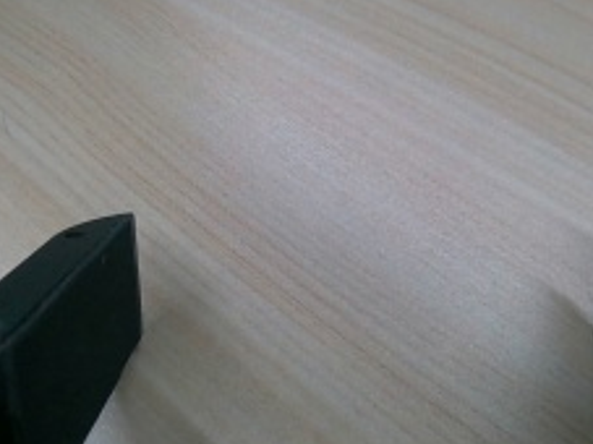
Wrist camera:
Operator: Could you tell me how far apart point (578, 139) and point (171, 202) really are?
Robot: I'd say 89 mm.
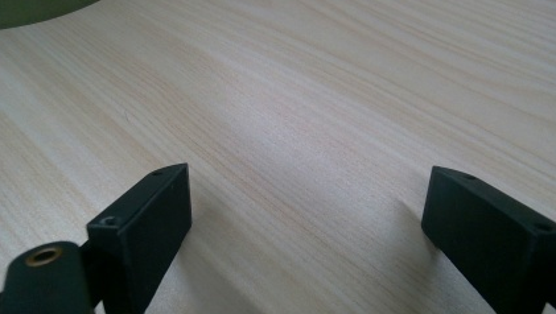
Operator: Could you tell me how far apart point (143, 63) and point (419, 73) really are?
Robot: I'd say 136 mm.
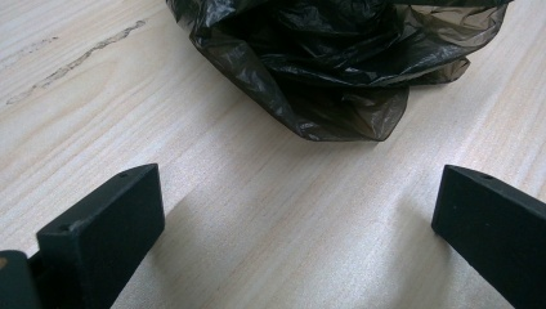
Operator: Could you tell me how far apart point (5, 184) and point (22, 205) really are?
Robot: I'd say 13 mm.
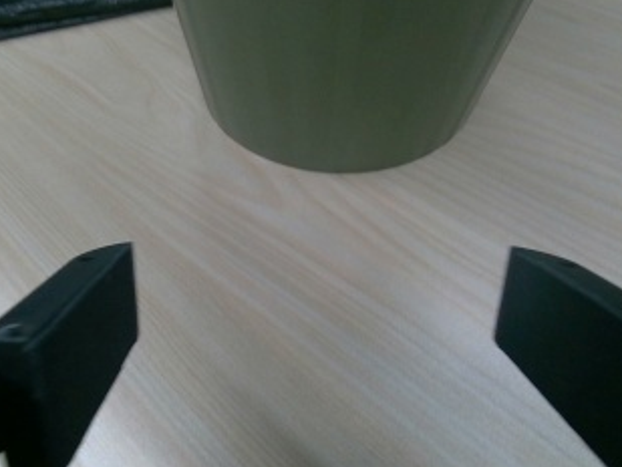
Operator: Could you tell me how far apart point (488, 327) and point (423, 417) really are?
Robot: I'd say 47 mm.
